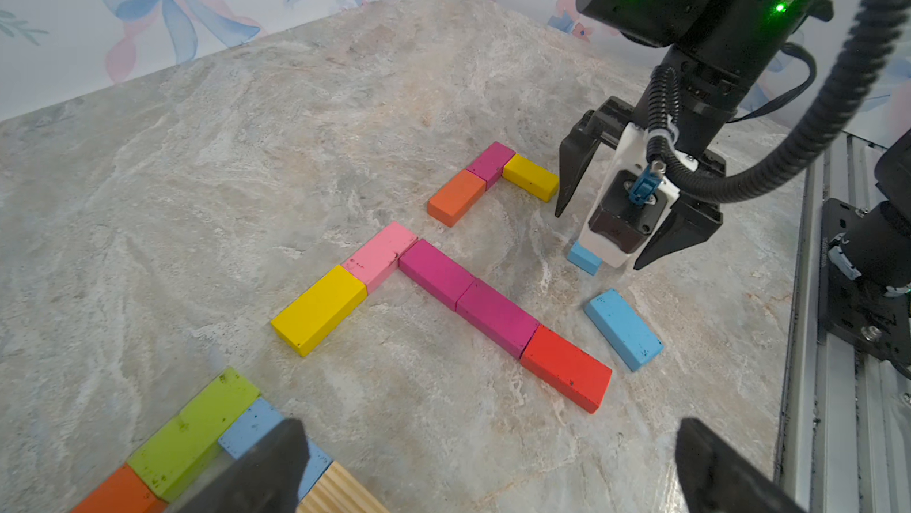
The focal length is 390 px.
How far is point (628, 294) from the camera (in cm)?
34.2
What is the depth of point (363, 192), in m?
0.380
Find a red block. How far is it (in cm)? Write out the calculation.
Pixel: (567, 368)
Endpoints: (555, 388), (580, 349)
Size in the image = √((580 - 555)² + (388 - 349)²) = 46 px
Actual size ≈ 3.2 cm
Depth = focal length · actual size / size in the image = 390 · 3.2 / 46 = 27.1 cm
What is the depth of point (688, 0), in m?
0.206
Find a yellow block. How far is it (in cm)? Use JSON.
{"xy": [531, 177], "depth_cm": 40.7}
